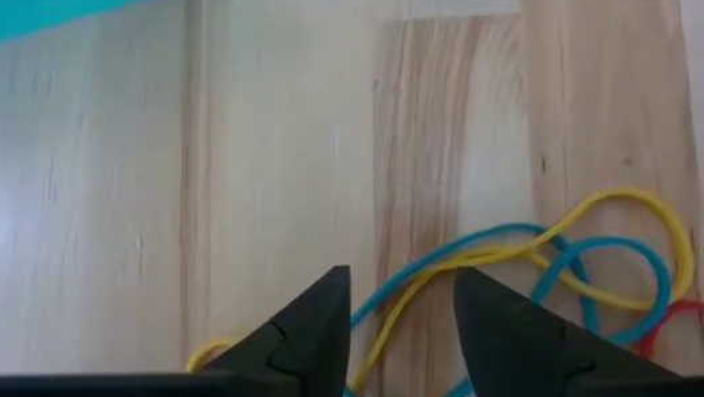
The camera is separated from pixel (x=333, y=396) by 0.079m.
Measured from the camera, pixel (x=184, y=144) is 0.131m away.
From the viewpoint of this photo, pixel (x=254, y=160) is 0.127m away.
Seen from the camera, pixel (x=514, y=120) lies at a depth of 0.120m.
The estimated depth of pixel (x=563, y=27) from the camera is 0.122m.
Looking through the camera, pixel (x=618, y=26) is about 0.120m away.
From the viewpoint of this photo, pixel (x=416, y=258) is 0.118m away.
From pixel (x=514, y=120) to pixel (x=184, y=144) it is 0.096m.
